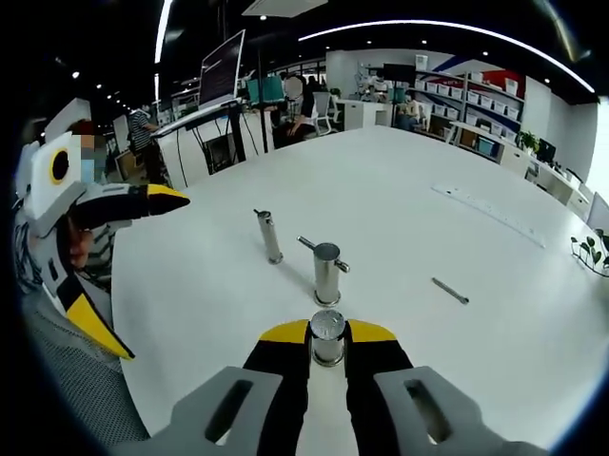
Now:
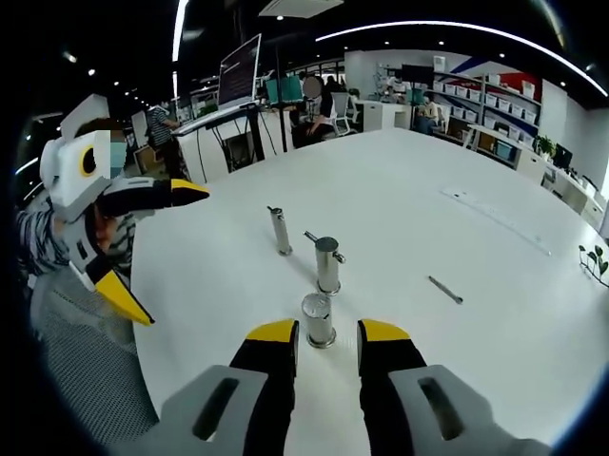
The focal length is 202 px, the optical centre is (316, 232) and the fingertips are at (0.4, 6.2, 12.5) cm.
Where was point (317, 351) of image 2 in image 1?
[324, 369]
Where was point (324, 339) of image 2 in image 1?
[333, 357]
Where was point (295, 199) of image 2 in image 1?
[281, 203]
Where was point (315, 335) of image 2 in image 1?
[323, 354]
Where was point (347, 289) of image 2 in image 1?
[348, 297]
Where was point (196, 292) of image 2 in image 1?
[180, 307]
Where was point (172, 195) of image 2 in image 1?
[149, 202]
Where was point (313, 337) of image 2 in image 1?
[321, 356]
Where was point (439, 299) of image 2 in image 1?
[444, 301]
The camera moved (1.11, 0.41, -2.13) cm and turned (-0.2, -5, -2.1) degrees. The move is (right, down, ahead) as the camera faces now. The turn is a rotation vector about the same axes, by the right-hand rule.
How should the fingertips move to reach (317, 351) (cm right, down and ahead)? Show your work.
Same point in image 1: (324, 369)
Lens distortion: too large to triangulate
Depth by eye ≈ 15.3 cm
Right of the camera ≈ 0.1 cm
Down from the camera ≈ 10.4 cm
Offset = (right, down, depth) − fingertips = (0.1, 10.4, 15.3) − (0.4, 6.2, 12.5) = (-0.3, 4.2, 2.8) cm
Would the fingertips close on that exact spot? no
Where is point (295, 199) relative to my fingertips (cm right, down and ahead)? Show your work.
Same point in image 1: (281, 203)
Lens distortion: small
Without the rotation = (281, 203) rotated by (0.2, 5, 2.1) degrees = (300, 202)
Shift in x = 300 − 295 = 5 px, too small to triangulate
Depth by eye ≈ 35.3 cm
Right of the camera = (x − centre x) × depth ÷ focal length = (295 − 316) × 35.3 ÷ 202 = -3.7 cm
Down from the camera = (y − centre y) × depth ÷ focal length = (199 − 232) × 35.3 ÷ 202 = -5.8 cm
Offset = (right, down, depth) − fingertips = (-3.7, -5.8, 35.3) − (0.4, 6.2, 12.5) = (-4.1, -12.0, 22.8) cm
Would the fingertips close on that exact spot? no
